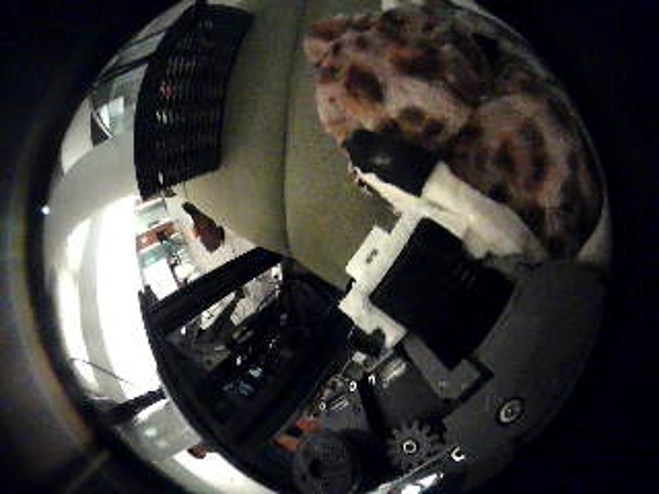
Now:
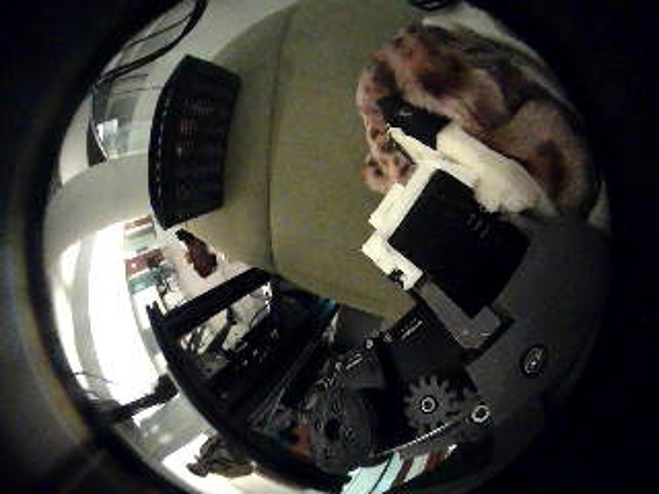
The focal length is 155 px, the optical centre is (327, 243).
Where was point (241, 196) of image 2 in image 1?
[246, 152]
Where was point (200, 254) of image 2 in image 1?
[207, 227]
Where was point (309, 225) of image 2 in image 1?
[353, 192]
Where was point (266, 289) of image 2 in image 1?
[276, 271]
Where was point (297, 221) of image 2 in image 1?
[331, 185]
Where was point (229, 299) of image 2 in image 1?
[233, 284]
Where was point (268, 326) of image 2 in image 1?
[278, 309]
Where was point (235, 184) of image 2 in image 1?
[238, 136]
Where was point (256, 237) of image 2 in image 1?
[264, 210]
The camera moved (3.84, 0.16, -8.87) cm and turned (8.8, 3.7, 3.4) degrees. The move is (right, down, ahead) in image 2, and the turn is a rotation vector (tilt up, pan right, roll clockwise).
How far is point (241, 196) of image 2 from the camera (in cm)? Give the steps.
In image 1: (246, 152)
Lens distortion: too large to triangulate
Depth ≈ 28.3 cm
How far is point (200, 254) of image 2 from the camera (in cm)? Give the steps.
In image 1: (207, 227)
Lens distortion: too large to triangulate
Depth ≈ 104.5 cm
